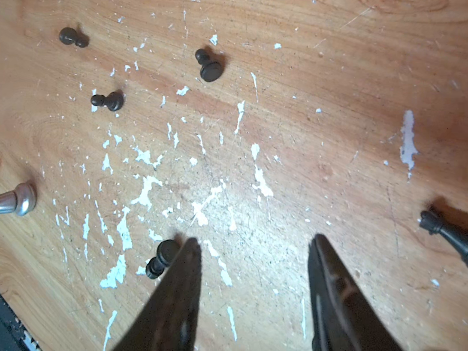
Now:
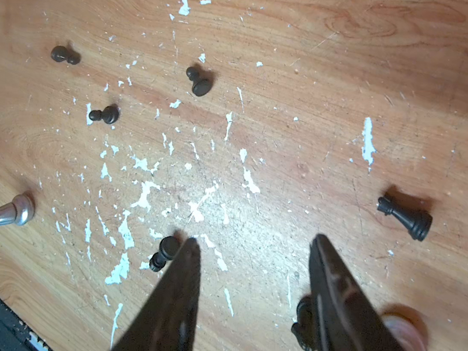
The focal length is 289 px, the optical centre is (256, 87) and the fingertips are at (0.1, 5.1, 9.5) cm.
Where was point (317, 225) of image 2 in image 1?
[340, 241]
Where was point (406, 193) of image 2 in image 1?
[457, 208]
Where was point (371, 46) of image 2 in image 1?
[415, 23]
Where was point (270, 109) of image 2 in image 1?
[288, 99]
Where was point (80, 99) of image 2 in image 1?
[86, 84]
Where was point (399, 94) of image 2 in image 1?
[451, 82]
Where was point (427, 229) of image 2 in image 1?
out of view
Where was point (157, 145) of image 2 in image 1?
[161, 136]
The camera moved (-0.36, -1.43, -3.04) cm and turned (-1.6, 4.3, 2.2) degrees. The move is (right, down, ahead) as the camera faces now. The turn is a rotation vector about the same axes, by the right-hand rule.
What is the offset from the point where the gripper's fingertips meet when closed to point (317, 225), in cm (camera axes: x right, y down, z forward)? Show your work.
In image 1: (340, 241)
Lens distortion: small
With the camera's turn undone = (340, 241) rotated by (1.6, -4.3, -2.2) degrees = (321, 225)
Shift in x = 321 - 317 = 4 px, too small to triangulate
Depth: about 20.2 cm
Right of the camera: about 4.2 cm
Down from the camera: about 9.0 cm
From the fingertips = (right, down, depth) - fingertips = (4.2, 9.0, 20.2) - (0.1, 5.1, 9.5) = (4.1, 3.9, 10.7) cm
Between the fingers? no
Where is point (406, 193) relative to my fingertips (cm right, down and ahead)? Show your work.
In image 1: (457, 208)
Lens distortion: small
With the camera's turn undone = (457, 208) rotated by (1.6, -4.3, -2.2) degrees = (428, 186)
Shift in x = 428 - 406 = 22 px
Pixels from centre = 428 - 256 = 172 px
Depth = (focal length * move right - pixels from centre * move ahead) / shift = (289 * (-0.36) - 172 * (-3.04)) / 22 = (-104.04 - (-522.88)) / 22 = 418.84 / 22 = 19.0 cm
Right of the camera: about 9.8 cm
Down from the camera: about 6.5 cm
From the fingertips = (right, down, depth) - fingertips = (9.8, 6.5, 19.0) - (0.1, 5.1, 9.5) = (9.7, 1.4, 9.5) cm
Between the fingers? no
